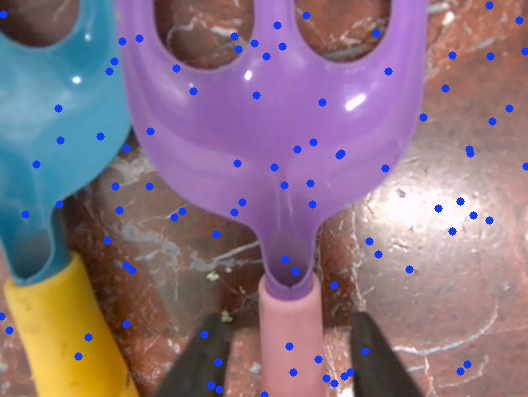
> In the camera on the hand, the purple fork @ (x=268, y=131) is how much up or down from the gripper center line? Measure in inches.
Move 2.4 inches up.
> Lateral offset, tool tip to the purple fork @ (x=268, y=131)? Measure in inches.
Probably 0.2 inches left.
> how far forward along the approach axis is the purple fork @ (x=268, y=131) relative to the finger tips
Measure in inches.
That'd be 0.2 inches.
